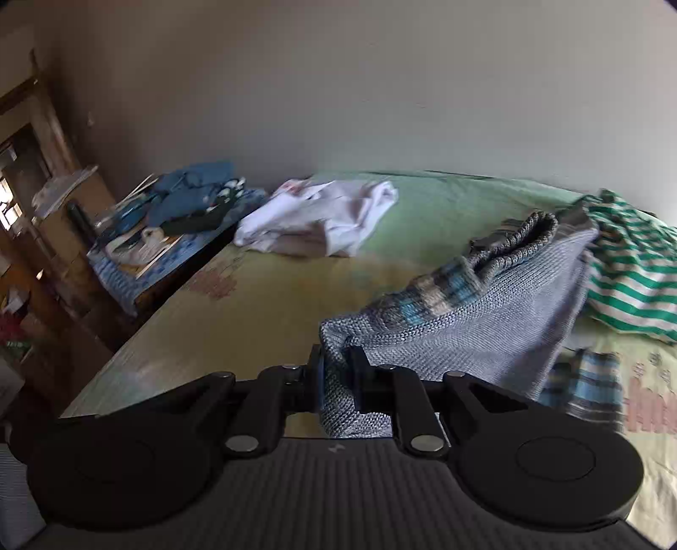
- camera to the surface at (211, 231) distance pls
Report lengths in cm.
- ~69.0 centimetres.
- Judge whether the surface at (311, 272) lies more than 20 centimetres away from the camera. Return a boolean.
- True
- Checking: how far is the surface at (114, 271) from my camera right now? Report lengths in cm.
- ~68.3 centimetres.
- Depth estimate for the surface at (458, 64), please. Report lengths in cm.
- ~42.6 centimetres.
- Estimate the camera's range to the surface at (522, 194). Report lengths in cm.
- ~46.5 centimetres.
- What's the camera depth reading for the surface at (349, 254)? Report lengths in cm.
- ~45.6 centimetres.
- How far would I have to move to get from the surface at (311, 272) to the surface at (458, 64) in a straight line? Report lengths in cm.
- ~43.6 centimetres.
- What depth does the camera see the surface at (370, 267) at? Report lengths in cm.
- ~43.3 centimetres.
